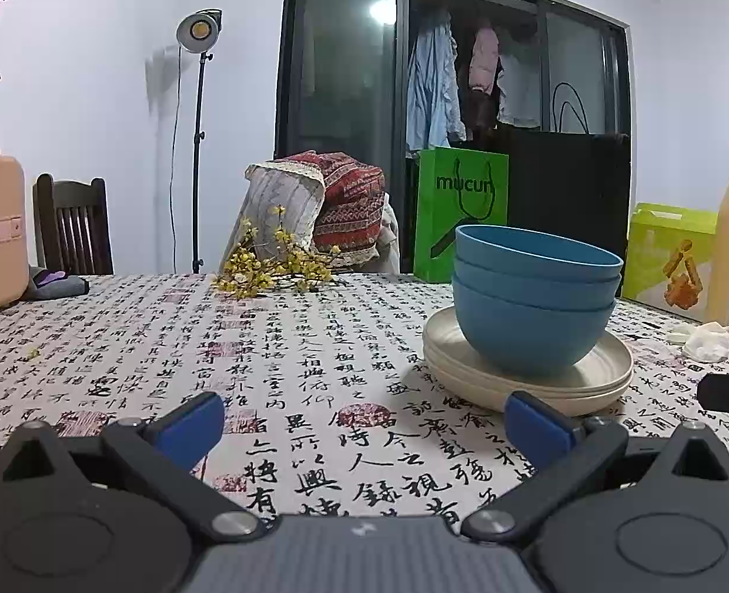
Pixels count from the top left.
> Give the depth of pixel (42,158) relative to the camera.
In this image, the depth of pixel (42,158) is roughly 85.2cm.
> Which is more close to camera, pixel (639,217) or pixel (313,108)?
Of pixel (313,108) and pixel (639,217), the one nearer the lens is pixel (639,217).
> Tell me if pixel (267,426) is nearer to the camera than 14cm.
no
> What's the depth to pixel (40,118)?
Seen from the camera, pixel (40,118) lies at a depth of 81.3cm.
